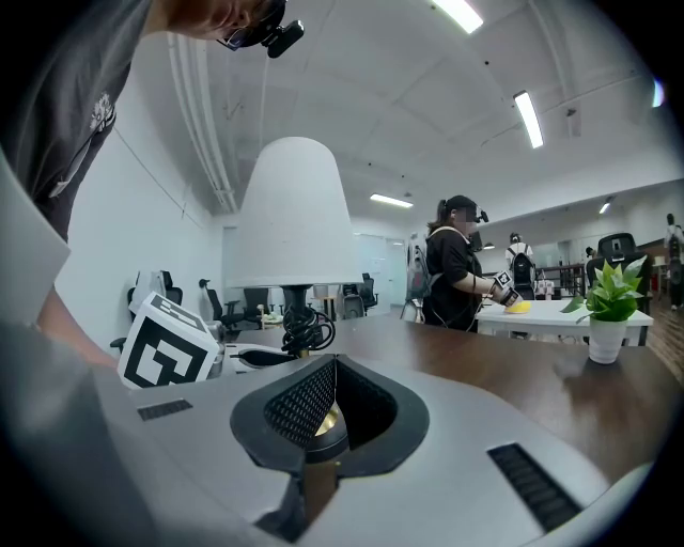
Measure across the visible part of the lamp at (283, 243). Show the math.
Real size ≈ 11.1 cm
Edges: (237, 238), (354, 253)
Size in the image = √((354 − 237)² + (253 − 238)²) = 118 px
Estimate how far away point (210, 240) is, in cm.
278.4
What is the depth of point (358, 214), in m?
4.307
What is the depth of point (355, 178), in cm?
364.2
